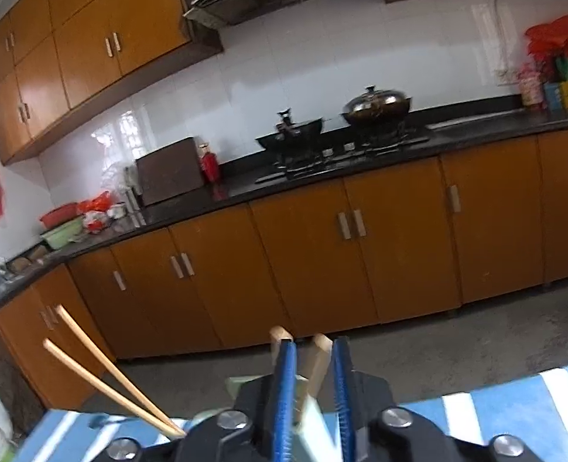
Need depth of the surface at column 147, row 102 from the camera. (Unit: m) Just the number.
1.97
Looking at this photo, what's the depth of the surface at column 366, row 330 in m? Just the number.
1.58
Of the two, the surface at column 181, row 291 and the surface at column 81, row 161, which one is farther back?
surface at column 81, row 161
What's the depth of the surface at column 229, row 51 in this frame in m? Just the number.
1.78
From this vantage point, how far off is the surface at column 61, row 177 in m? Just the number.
2.27
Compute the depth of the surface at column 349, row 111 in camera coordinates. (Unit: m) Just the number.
1.47
